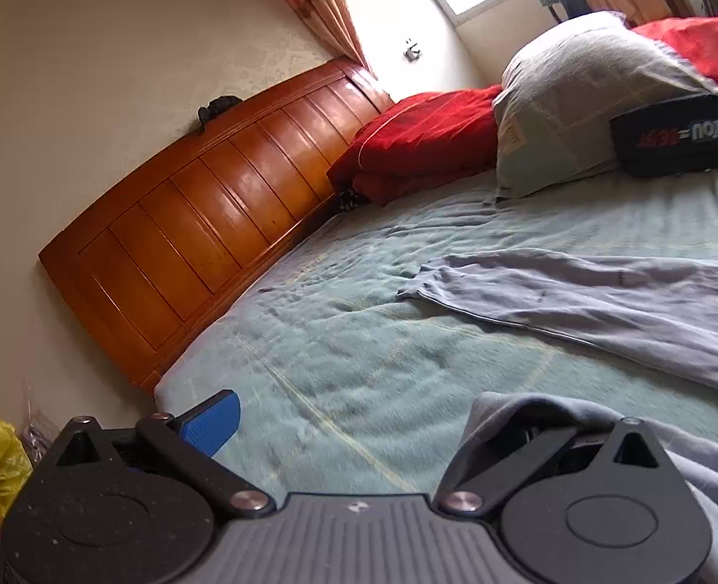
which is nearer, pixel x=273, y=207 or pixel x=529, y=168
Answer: That's pixel x=529, y=168.
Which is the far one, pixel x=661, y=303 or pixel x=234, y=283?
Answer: Pixel x=234, y=283 sits farther back.
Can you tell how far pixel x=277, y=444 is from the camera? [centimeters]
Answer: It's 35.2 cm away.
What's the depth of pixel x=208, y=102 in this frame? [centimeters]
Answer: It's 112.4 cm away.
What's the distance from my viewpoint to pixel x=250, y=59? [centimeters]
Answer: 120.4 cm, roughly.
